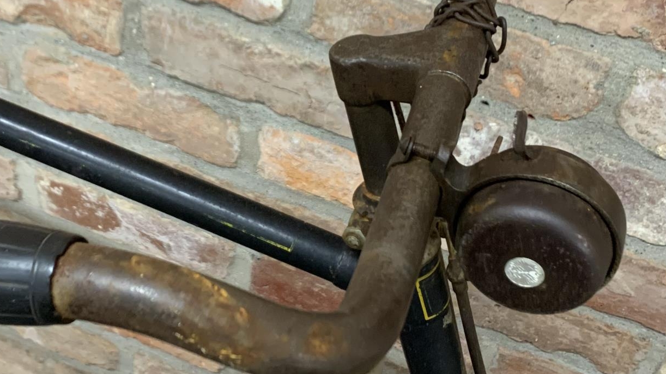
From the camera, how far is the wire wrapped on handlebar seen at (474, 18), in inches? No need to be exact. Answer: 24 in
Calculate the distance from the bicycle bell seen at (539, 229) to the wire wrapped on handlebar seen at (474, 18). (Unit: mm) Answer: 106 mm
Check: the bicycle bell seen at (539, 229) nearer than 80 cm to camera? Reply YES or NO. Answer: YES
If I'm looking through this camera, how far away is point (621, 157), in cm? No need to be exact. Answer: 80 cm
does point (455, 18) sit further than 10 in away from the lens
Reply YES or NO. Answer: YES
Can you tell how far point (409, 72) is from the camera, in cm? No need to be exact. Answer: 59 cm
